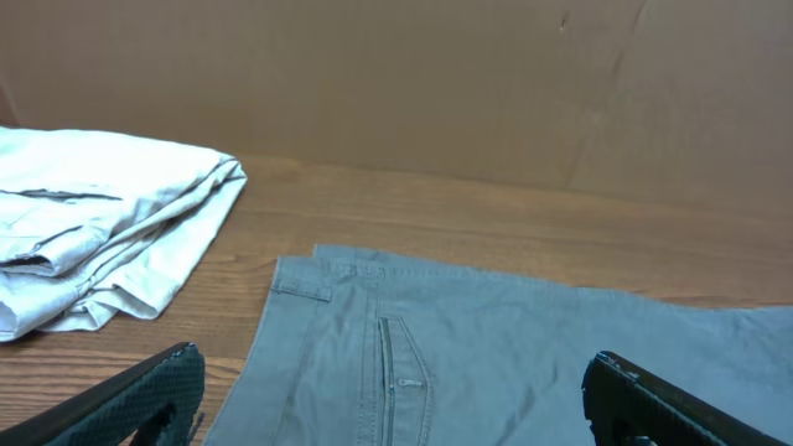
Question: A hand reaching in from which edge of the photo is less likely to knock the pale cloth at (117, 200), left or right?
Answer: Right

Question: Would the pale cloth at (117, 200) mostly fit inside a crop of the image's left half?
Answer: Yes

